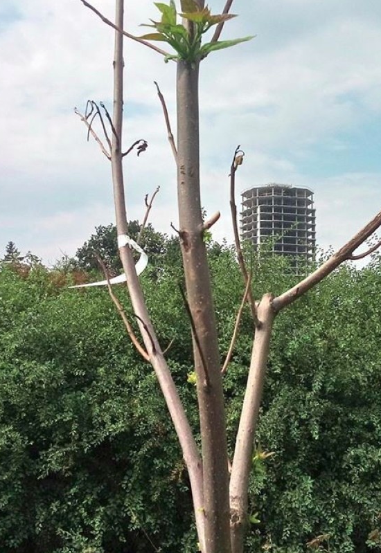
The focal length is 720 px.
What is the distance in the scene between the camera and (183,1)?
3.04ft

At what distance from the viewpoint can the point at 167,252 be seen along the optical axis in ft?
21.1

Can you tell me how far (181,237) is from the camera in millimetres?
1041

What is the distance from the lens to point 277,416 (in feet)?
14.6

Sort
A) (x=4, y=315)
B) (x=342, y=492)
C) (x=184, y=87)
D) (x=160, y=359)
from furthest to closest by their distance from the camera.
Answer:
(x=4, y=315) > (x=342, y=492) > (x=160, y=359) > (x=184, y=87)

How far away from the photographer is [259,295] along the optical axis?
523 centimetres

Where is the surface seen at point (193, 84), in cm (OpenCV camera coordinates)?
(0, -27, 103)

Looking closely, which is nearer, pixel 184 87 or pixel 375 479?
pixel 184 87

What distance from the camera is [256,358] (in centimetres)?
126

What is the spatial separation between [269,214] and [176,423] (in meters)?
1.70

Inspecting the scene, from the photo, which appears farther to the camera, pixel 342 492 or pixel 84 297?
pixel 84 297

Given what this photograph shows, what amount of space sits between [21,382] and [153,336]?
134 inches

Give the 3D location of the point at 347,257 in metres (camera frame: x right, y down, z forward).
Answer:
(0.27, -0.03, 1.23)

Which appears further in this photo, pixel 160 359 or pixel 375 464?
pixel 375 464

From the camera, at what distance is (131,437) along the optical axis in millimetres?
4671

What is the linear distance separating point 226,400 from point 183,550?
0.97 metres

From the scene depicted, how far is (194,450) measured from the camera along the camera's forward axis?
1285 mm

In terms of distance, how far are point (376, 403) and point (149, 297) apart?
1.76 m

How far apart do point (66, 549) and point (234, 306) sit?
192 centimetres

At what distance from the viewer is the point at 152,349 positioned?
4.76 ft

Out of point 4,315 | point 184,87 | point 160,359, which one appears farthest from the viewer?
point 4,315

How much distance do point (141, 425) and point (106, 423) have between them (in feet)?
0.75

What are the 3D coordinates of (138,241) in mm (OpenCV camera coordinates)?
(-121, -80, 1673)
